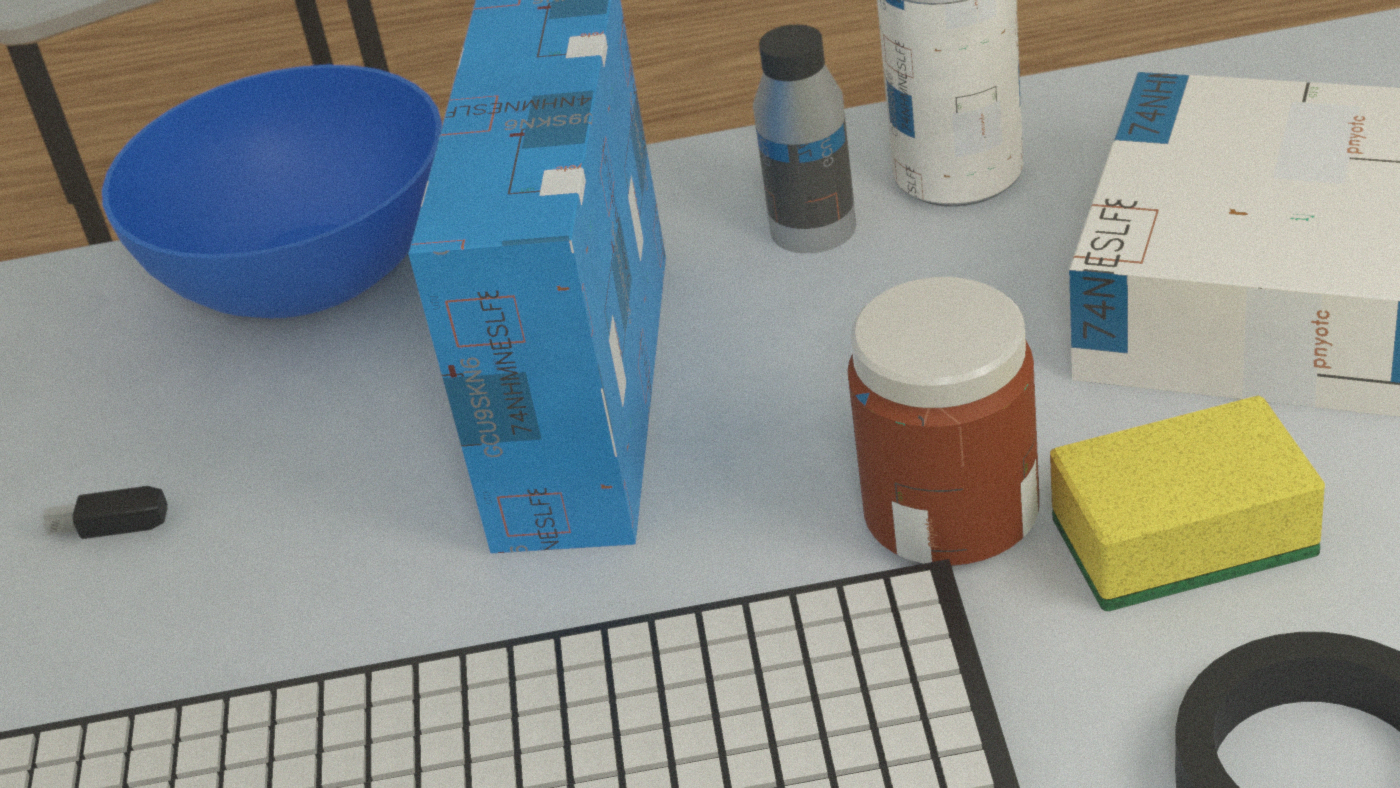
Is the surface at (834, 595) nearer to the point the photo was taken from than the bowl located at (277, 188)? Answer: Yes.
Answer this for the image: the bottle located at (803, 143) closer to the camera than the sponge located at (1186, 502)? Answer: No.
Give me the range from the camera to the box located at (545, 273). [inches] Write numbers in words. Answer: Thirty-two inches.
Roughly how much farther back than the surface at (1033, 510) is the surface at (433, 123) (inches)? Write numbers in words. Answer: Eight inches.
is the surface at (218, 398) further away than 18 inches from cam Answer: Yes.
